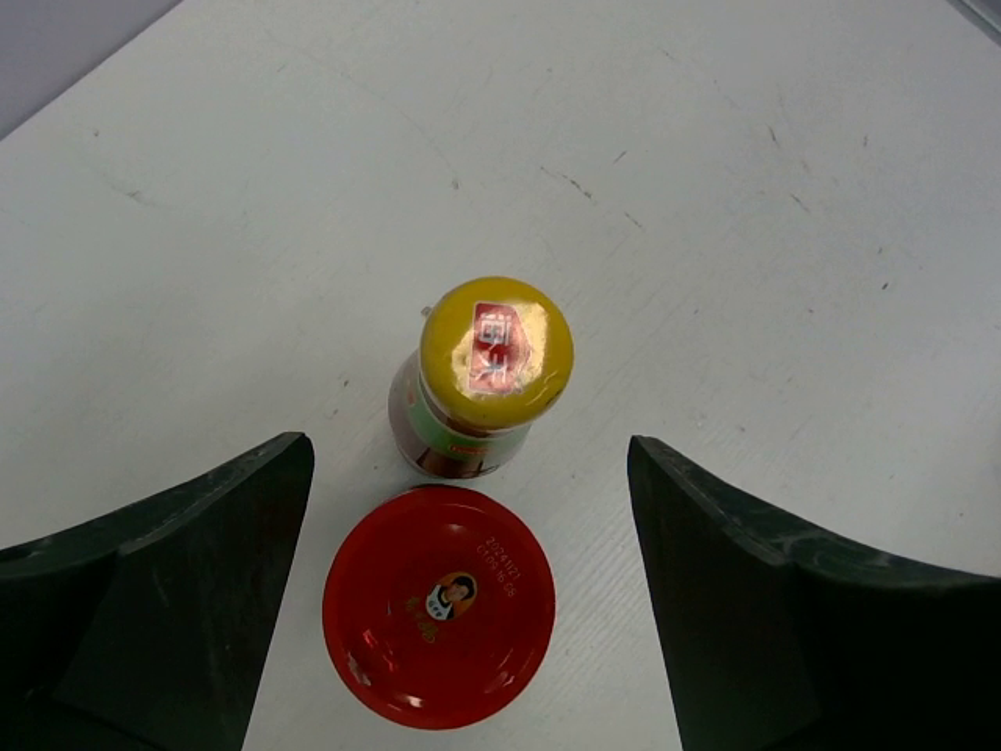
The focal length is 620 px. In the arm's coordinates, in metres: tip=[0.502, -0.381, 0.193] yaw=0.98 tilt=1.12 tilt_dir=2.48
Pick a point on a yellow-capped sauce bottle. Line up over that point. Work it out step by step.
Yellow-capped sauce bottle: pixel (491, 363)
Going straight down, the gripper lands at: (466, 450)
Offset right in the picture: about 0.004 m
Offset up in the picture: about 0.014 m
Picture right, in the arm's axes = (cos(yaw), sin(yaw)) = (cos(0.98), sin(0.98)) = (0.557, 0.830)
Picture up, in the arm's axes = (-sin(yaw), cos(yaw)) = (-0.830, 0.557)
Move = offset right * picture right + offset up * picture up = 0.004 * (0.557, 0.830) + 0.014 * (-0.830, 0.557) = (-0.009, 0.011) m
Target = tip + move = (0.502, -0.381) + (-0.009, 0.011) = (0.493, -0.370) m
Distance to move = sqrt((-0.009)^2 + 0.011^2) = 0.014 m
Lined up before the move (within 0.02 m)? 0.014 < 0.02, so yes
